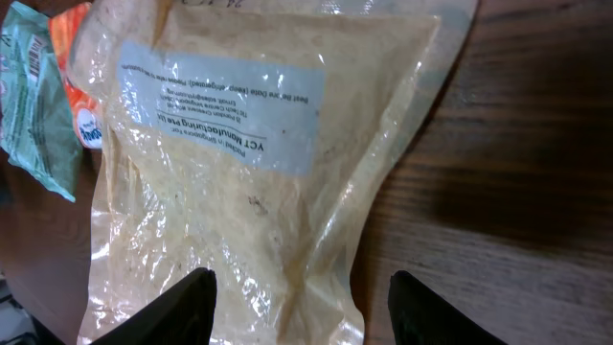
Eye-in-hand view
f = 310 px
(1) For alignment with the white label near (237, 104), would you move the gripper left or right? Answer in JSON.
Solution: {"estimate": "left"}
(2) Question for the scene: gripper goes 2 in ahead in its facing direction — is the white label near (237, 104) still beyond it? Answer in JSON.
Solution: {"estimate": false}
